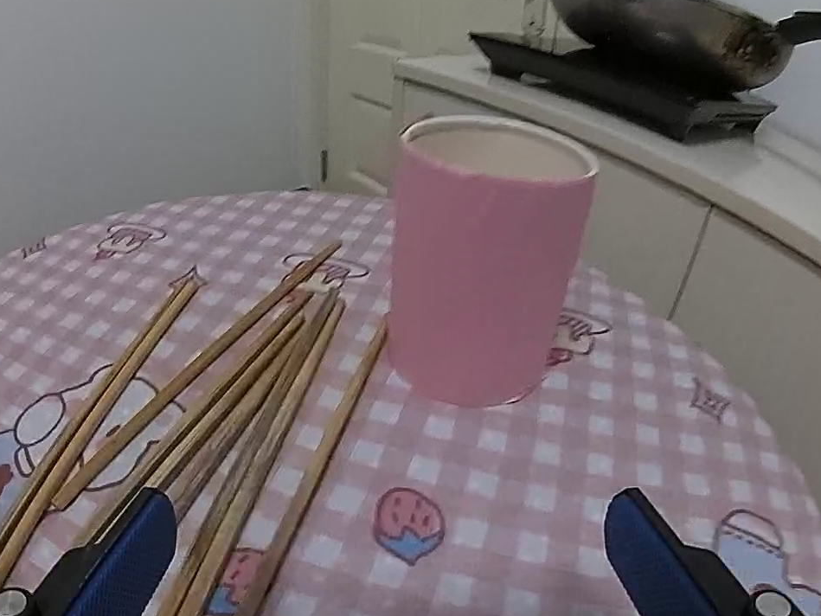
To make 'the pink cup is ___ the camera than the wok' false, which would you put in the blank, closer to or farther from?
farther from
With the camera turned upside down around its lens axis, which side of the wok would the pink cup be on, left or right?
right
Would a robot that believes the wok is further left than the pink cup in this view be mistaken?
yes
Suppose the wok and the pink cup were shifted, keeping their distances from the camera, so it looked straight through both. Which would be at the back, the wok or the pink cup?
the wok
